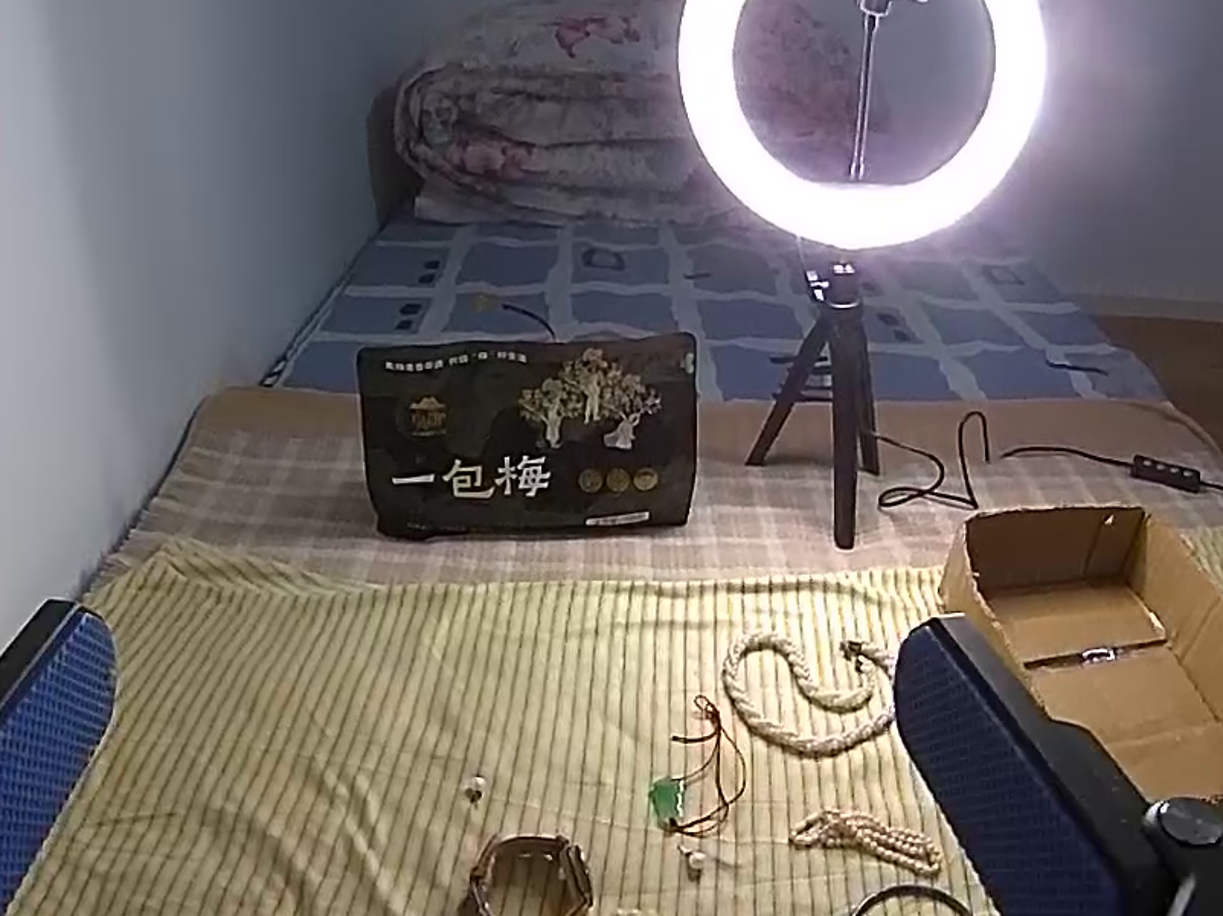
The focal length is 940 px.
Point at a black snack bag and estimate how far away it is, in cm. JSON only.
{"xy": [529, 453], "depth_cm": 66.5}
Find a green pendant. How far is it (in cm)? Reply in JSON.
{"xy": [667, 802], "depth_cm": 44.8}
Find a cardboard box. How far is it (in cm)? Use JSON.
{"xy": [1141, 683], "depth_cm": 46.9}
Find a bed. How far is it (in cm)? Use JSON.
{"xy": [249, 849], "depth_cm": 42.3}
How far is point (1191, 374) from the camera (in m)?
1.607
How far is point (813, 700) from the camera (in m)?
0.510
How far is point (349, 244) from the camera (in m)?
1.308
